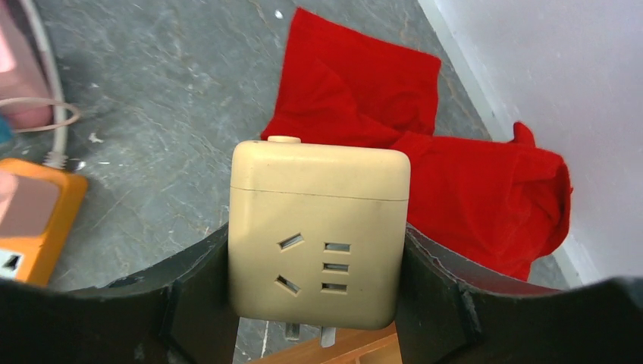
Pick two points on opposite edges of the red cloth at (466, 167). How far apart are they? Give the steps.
Physical size ≈ 31.2 cm
Edges: (283, 59), (568, 227)
Size in pixels = √((568 − 283)² + (227 − 59)²) = 331 px
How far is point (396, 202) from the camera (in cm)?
9.5
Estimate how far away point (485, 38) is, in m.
0.342
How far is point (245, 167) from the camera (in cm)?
9.7
